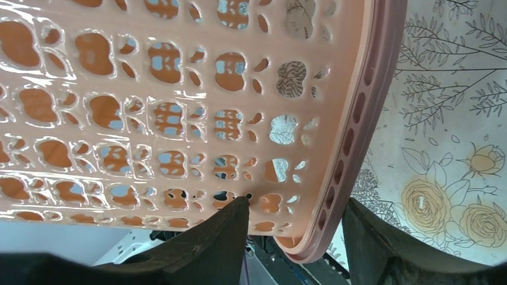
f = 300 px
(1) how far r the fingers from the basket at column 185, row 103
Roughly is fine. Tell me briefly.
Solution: Approximately 7 cm.
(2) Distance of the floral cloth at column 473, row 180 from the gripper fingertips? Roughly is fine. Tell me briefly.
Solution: Something like 11 cm.
